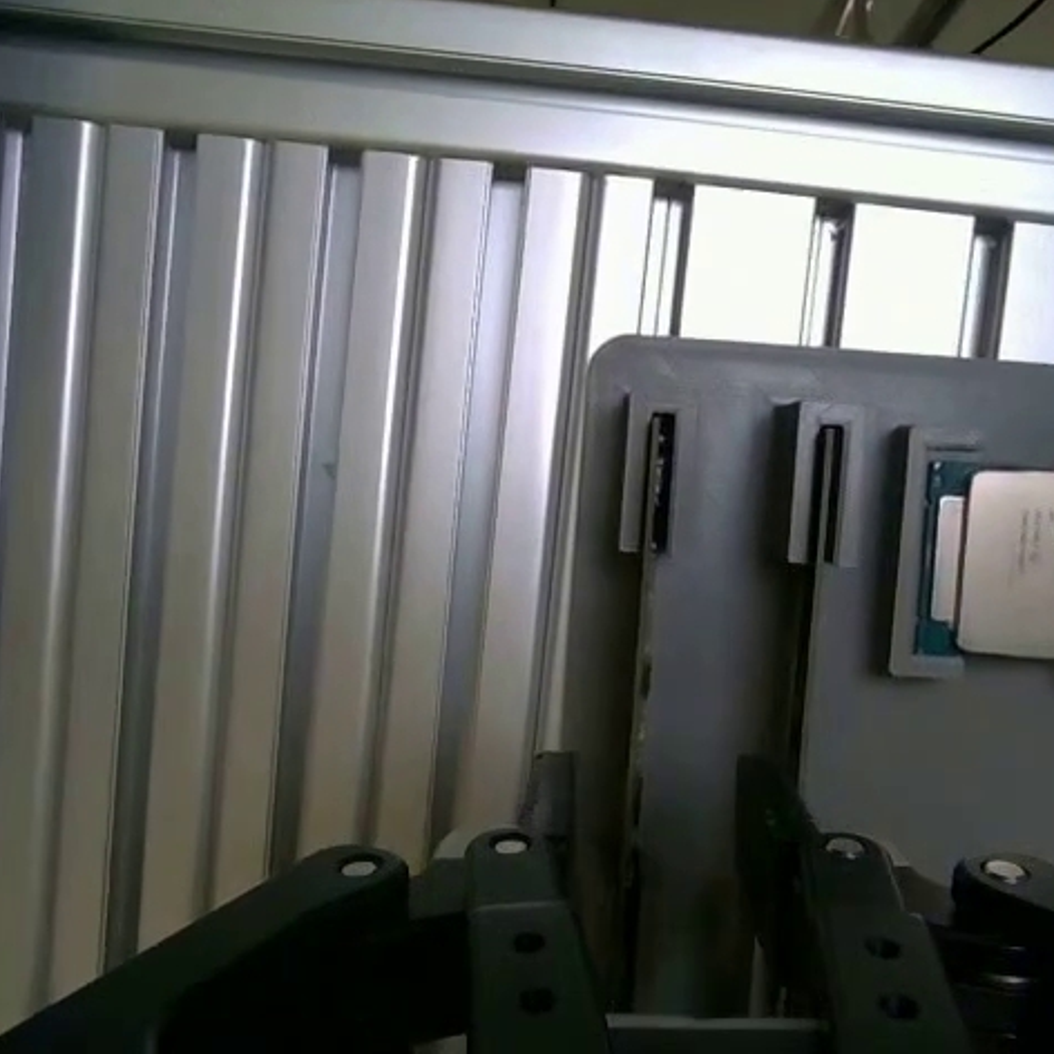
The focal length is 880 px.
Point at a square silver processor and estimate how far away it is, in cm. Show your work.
Pixel: (1046, 534)
Opposite edges: (1037, 656), (1053, 472)
Apparent size = √((1053 − 1037)² + (656 − 472)²) = 185 px
Physical size ≈ 4.2 cm
Depth = focal length × physical size ÷ apparent size = 880 × 4.2 ÷ 185 = 20.0 cm
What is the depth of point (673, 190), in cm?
21.5
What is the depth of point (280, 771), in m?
0.220
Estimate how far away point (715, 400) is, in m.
0.209
